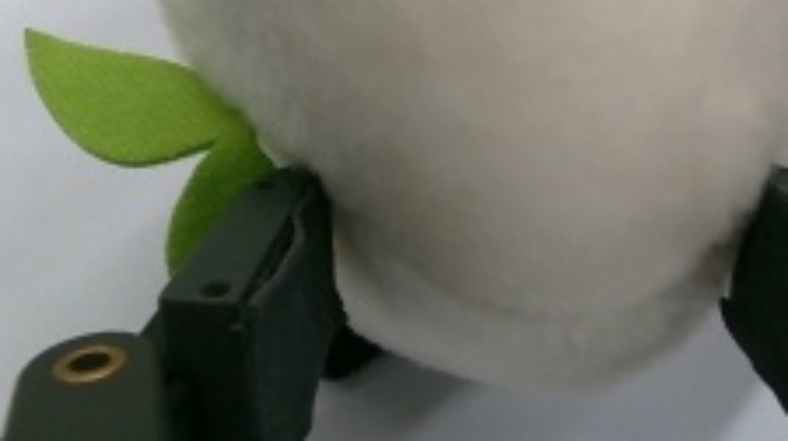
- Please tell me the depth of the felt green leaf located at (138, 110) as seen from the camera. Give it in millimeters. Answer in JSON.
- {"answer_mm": 99}
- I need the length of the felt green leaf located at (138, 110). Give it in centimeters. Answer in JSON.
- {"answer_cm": 2.7}
